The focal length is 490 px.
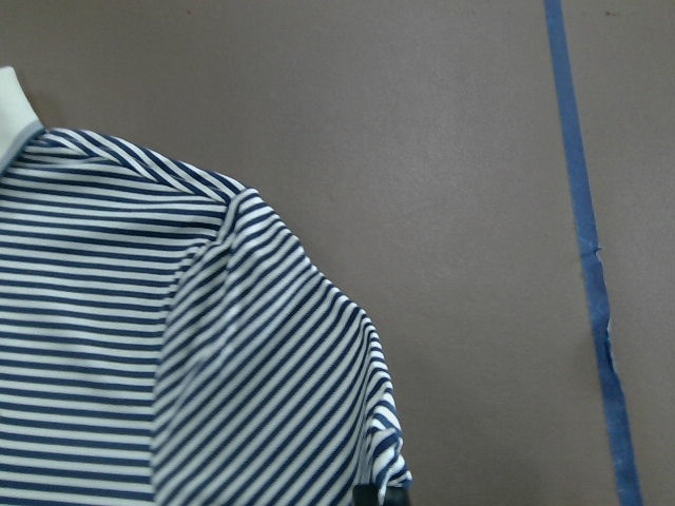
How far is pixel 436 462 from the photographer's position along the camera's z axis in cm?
21.1

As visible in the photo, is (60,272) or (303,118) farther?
(303,118)

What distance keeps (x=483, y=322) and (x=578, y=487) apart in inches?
3.10

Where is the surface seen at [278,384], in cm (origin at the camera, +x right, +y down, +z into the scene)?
(-2.6, 5.8, 21.4)

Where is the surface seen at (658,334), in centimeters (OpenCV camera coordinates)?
(15.0, 3.9, 22.8)

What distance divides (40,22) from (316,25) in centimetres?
16.5

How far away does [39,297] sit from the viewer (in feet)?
0.755

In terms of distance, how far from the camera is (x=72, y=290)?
0.767 ft

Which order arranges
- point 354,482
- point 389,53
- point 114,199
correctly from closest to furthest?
point 354,482, point 114,199, point 389,53

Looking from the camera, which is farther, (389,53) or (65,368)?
(389,53)

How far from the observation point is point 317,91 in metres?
0.272

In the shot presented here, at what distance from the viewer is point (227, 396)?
211mm

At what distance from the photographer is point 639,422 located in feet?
0.706

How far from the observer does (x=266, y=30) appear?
0.938 ft

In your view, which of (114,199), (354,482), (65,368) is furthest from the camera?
(114,199)

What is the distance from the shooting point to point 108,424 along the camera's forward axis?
212 millimetres

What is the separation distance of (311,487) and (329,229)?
0.118 meters

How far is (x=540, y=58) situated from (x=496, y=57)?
0.99 inches

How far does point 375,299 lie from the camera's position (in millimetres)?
234

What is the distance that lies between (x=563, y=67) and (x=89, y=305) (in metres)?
0.282

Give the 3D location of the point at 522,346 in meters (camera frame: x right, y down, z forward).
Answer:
(0.085, 0.044, 0.226)

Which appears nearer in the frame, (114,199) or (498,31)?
(114,199)

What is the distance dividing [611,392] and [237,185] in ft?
0.660
